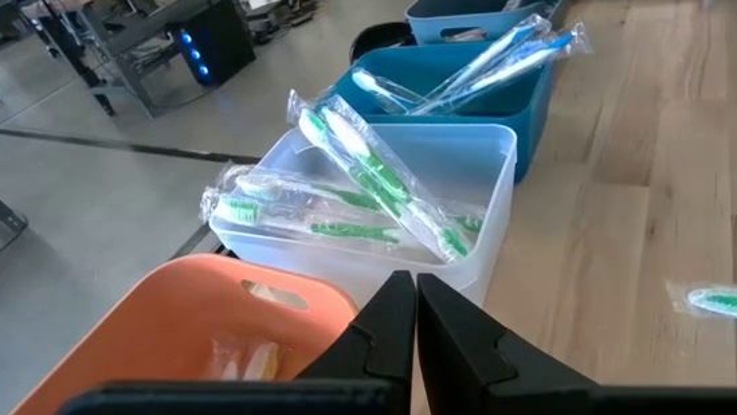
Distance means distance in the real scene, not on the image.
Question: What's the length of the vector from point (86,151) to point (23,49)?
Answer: roughly 123.7 in

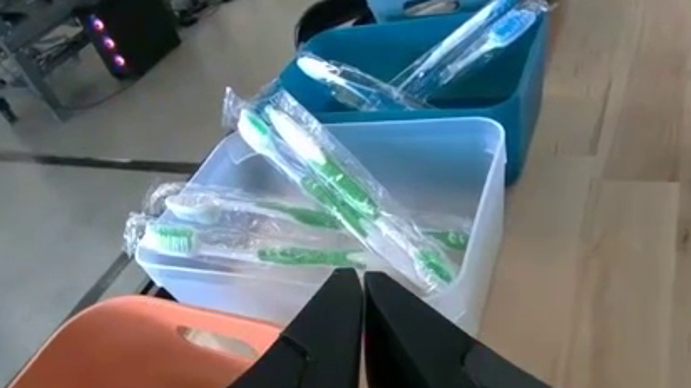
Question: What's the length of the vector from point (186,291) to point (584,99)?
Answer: roughly 11.9 in

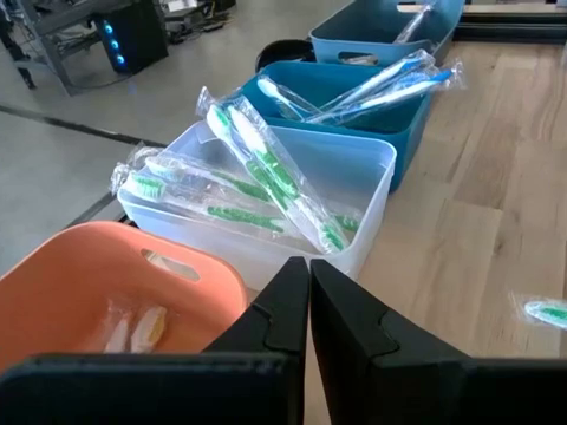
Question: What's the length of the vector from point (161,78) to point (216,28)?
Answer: roughly 51.7 in

